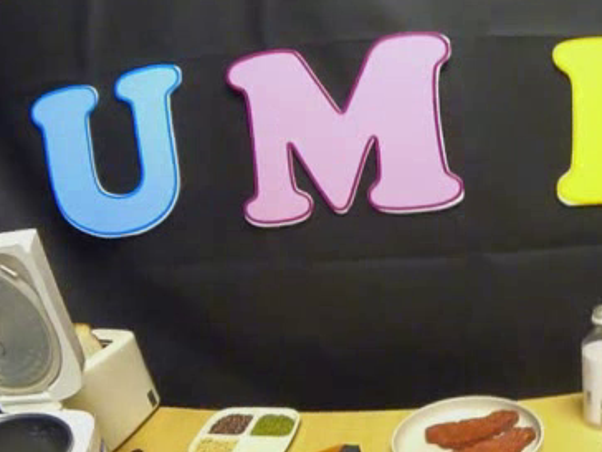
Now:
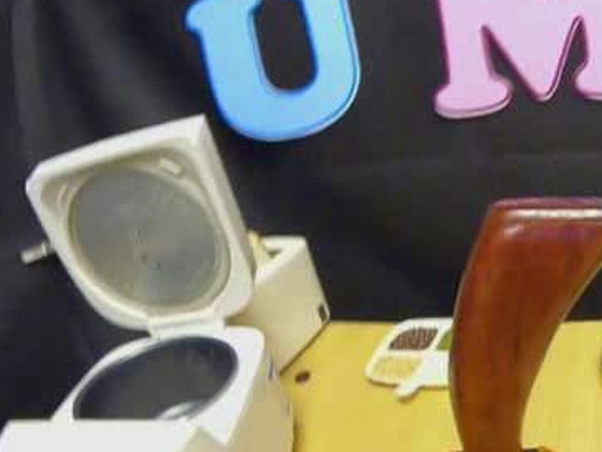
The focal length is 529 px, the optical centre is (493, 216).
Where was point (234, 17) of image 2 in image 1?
[73, 117]
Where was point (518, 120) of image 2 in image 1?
[319, 230]
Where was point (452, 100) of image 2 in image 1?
[260, 211]
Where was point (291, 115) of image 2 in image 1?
[120, 215]
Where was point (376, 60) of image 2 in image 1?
[195, 169]
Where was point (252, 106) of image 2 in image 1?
[86, 204]
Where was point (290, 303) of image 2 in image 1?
[120, 390]
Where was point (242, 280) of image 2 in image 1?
[73, 369]
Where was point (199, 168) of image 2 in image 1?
[32, 273]
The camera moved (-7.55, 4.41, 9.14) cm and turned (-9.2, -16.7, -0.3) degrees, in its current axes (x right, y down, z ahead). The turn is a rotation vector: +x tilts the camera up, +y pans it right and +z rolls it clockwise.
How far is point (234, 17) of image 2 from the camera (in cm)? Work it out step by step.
Match in image 1: (73, 117)
Lens distortion: too large to triangulate
Depth by eye ≈ 73.5 cm
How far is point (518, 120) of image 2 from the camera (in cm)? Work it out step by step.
Match in image 1: (319, 230)
Lens distortion: too large to triangulate
Depth by eye ≈ 75.2 cm
